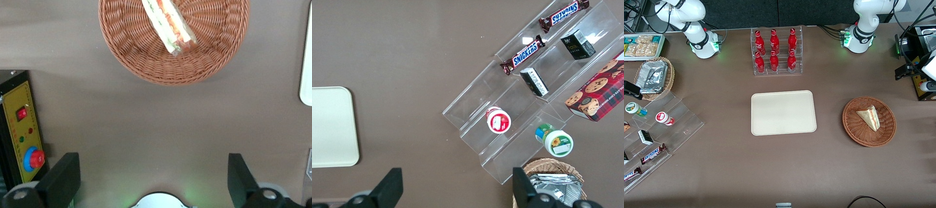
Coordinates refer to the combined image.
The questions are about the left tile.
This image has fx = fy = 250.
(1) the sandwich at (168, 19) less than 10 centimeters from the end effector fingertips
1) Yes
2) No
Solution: 2
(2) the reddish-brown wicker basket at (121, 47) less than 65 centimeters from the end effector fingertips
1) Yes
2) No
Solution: 1
